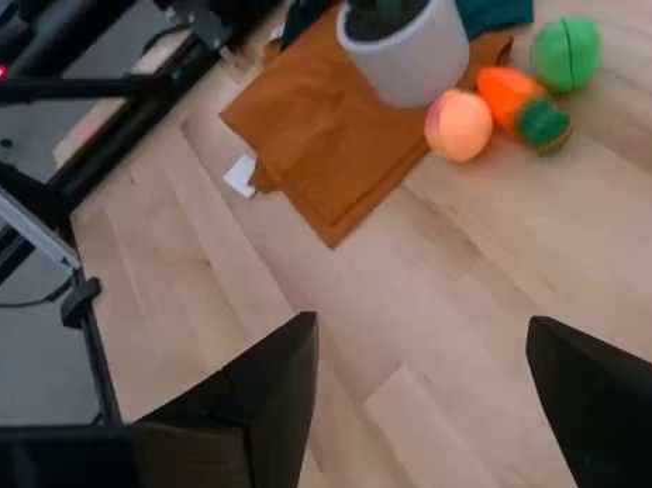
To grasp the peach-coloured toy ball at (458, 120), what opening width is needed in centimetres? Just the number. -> 4.8
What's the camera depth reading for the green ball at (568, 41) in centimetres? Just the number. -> 31.0
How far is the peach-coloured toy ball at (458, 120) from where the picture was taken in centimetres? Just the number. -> 32.8
